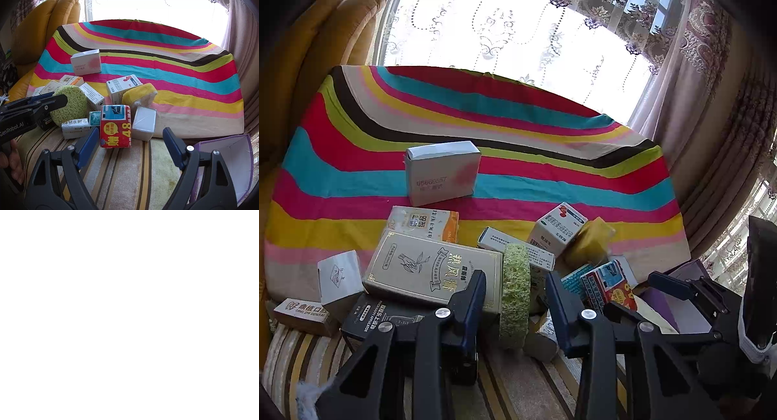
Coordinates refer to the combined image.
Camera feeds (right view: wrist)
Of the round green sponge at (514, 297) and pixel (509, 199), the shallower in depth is the round green sponge at (514, 297).
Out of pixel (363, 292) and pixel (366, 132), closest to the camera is pixel (363, 292).
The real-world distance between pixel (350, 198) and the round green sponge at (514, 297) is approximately 243 millimeters.
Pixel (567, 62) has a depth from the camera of 498 millimeters.
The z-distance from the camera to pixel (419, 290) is 111 millimeters.
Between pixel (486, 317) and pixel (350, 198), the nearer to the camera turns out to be pixel (486, 317).
